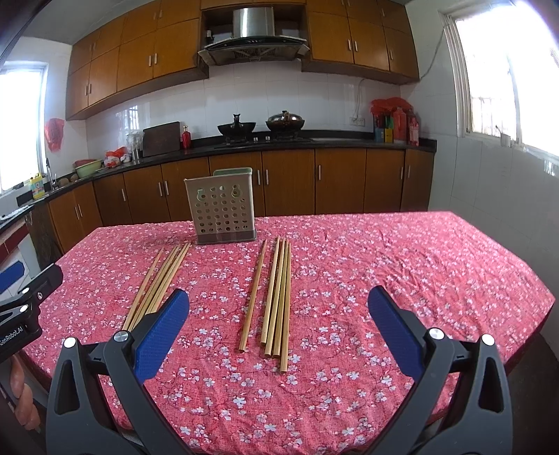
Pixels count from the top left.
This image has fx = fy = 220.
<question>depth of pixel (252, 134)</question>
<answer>1.70 m.</answer>
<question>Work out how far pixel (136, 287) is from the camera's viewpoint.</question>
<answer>I'd estimate 0.30 m.</answer>
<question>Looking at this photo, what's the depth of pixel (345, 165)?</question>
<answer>Approximately 1.48 m.</answer>
